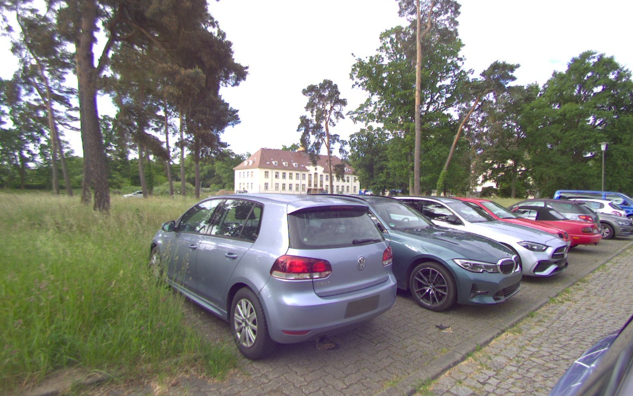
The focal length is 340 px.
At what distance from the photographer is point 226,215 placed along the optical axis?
12.8ft

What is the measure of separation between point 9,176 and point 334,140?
71787mm

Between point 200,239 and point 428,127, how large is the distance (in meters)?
51.9

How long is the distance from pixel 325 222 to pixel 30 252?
315 centimetres

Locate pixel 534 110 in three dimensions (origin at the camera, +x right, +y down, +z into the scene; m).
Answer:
(33.73, -13.12, 52.67)

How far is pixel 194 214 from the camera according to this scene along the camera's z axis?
4.25 m

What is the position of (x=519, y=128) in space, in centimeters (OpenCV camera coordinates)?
(3323, -1088, 5574)

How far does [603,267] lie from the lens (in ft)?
25.3

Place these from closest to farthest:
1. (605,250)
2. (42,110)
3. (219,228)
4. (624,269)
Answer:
(219,228) → (624,269) → (605,250) → (42,110)

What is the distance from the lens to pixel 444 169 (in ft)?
162

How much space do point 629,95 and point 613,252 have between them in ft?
212

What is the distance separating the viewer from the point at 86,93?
584cm

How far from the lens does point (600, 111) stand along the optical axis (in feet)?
182

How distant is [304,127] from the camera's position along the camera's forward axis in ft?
198

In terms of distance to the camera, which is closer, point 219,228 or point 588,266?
point 219,228

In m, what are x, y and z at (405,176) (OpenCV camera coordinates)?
(14.44, -3.36, 55.36)

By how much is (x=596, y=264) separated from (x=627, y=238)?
285 inches

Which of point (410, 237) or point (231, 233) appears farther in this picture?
point (410, 237)

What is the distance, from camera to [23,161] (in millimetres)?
75850

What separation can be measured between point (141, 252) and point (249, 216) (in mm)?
3139

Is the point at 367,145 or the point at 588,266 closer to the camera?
the point at 588,266

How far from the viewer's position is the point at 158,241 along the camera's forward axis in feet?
16.2

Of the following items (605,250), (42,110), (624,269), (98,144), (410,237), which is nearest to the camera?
(410,237)
